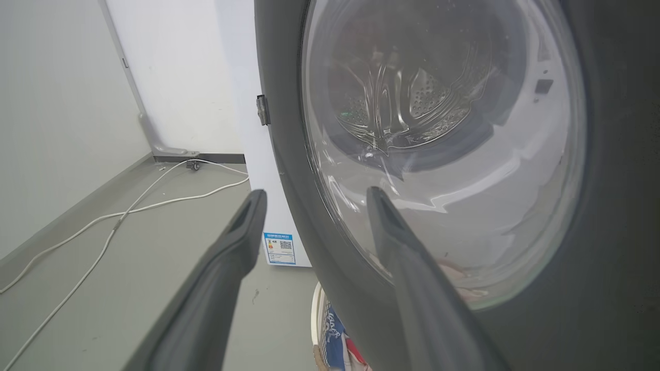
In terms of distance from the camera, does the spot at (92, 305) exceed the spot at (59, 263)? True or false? false
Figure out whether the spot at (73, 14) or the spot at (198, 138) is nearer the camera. the spot at (73, 14)
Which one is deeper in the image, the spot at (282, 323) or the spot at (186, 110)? the spot at (186, 110)
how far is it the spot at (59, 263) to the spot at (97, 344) ~36.8 cm
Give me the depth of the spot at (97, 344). ~52.6 cm
